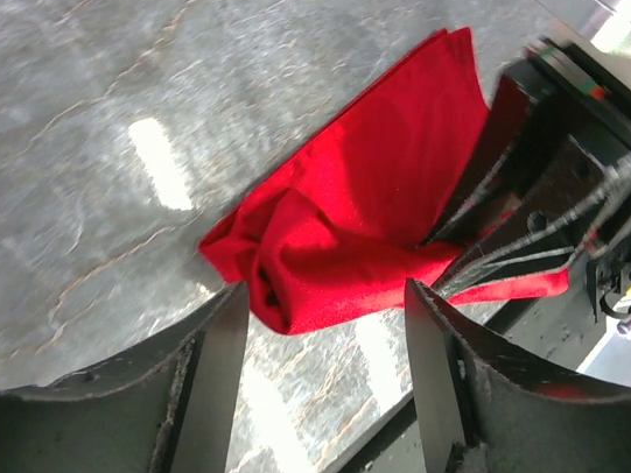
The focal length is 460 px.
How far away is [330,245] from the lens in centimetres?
21.4

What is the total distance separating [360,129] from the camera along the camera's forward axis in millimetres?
222

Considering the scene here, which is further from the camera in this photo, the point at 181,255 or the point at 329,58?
the point at 329,58

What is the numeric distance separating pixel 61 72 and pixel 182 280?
8.3 centimetres

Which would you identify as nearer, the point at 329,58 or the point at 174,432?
the point at 174,432

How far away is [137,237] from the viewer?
0.556ft

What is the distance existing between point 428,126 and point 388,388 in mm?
154

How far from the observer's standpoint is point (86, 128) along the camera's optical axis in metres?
0.15

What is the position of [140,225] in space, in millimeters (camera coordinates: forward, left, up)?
(169, 64, 4)

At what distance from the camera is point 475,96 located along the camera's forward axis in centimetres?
26.0

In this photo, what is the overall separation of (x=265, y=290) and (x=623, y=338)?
1.619 ft

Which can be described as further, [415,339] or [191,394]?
[415,339]

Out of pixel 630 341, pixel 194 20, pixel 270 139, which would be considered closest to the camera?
pixel 194 20

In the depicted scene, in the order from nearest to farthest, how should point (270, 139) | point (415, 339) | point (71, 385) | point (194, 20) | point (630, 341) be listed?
1. point (71, 385)
2. point (415, 339)
3. point (194, 20)
4. point (270, 139)
5. point (630, 341)

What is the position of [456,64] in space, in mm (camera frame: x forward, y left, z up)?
(251, -78, 96)

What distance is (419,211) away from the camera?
0.823 feet

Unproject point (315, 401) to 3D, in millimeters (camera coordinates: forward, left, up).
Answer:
(237, 0, -86)

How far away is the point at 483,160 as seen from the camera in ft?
0.68

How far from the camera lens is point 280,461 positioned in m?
0.23

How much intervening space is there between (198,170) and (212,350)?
0.10 m

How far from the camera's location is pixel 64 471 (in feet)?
0.17

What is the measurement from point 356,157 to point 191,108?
8.4 centimetres
